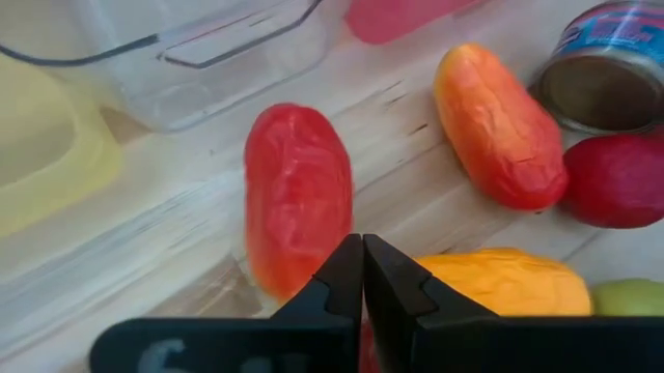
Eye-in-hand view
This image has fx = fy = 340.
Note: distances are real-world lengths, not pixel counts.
* **Distance (pixel (x=449, y=159), pixel (x=100, y=80)):** 239 mm
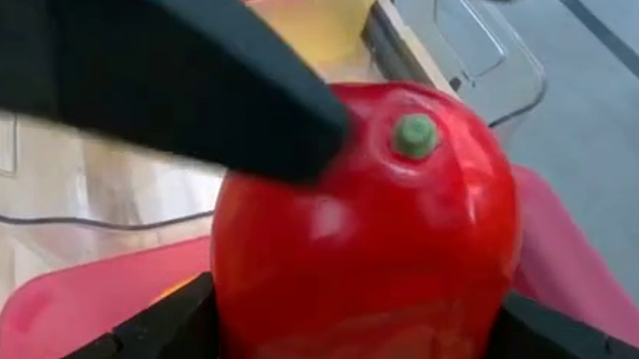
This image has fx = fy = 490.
* **Distance (pixel (x=202, y=291), pixel (x=380, y=146)):** 46 mm
